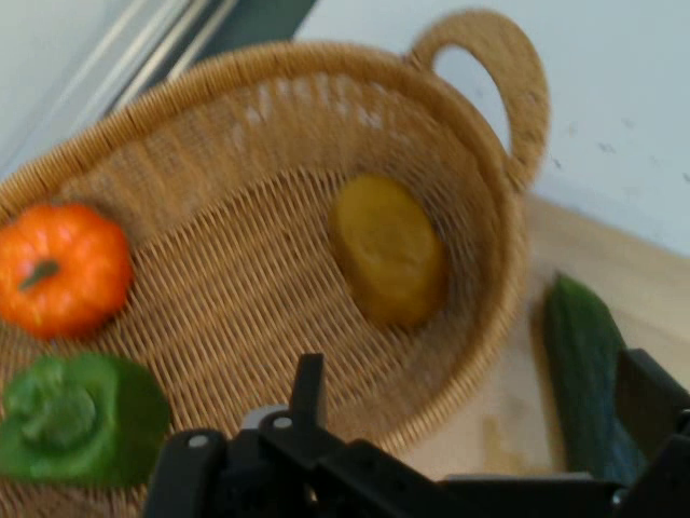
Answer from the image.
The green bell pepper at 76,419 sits 12.7 inches from the camera.
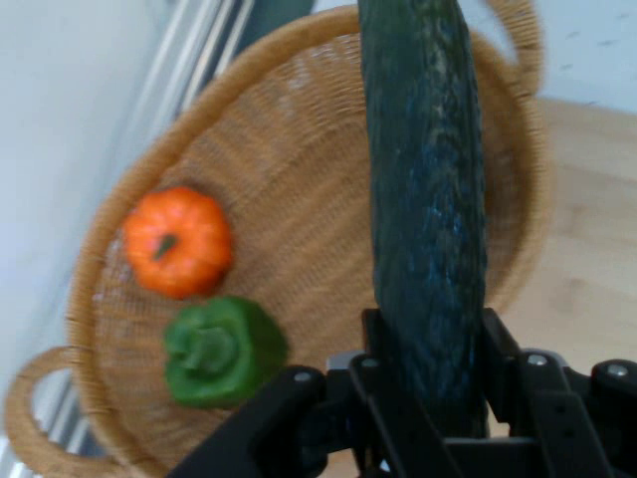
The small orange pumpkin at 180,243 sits 16.9 inches from the camera.
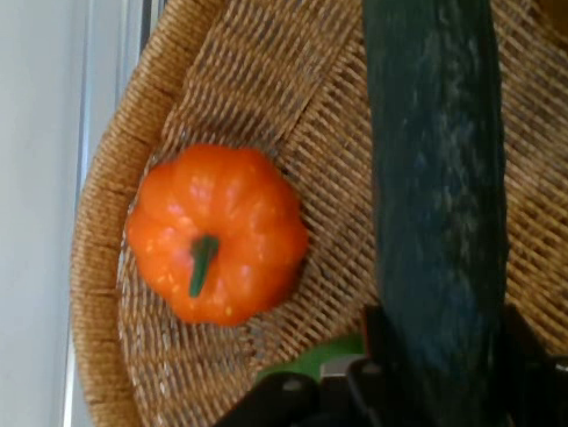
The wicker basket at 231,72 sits 12.4 inches from the camera.
